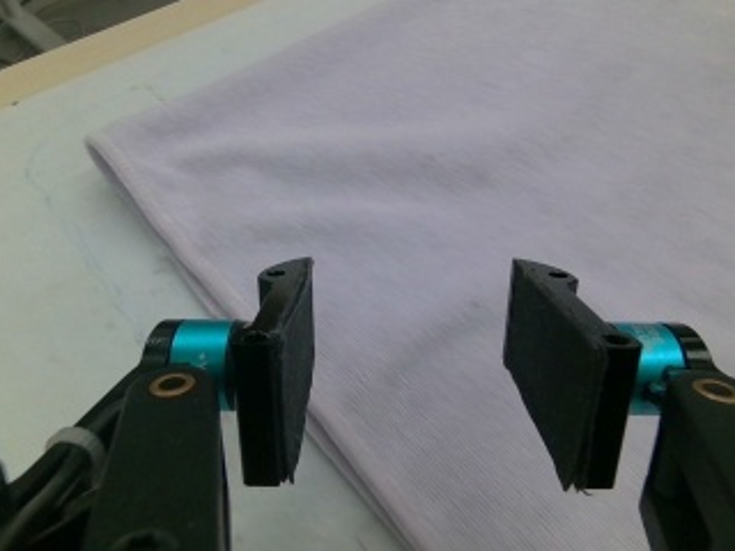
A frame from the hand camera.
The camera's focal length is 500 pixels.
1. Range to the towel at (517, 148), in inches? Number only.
8.8
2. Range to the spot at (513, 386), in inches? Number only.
6.3
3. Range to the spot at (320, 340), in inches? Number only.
6.7
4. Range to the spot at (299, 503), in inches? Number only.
5.6
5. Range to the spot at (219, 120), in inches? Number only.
9.4
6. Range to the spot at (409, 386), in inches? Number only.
6.3
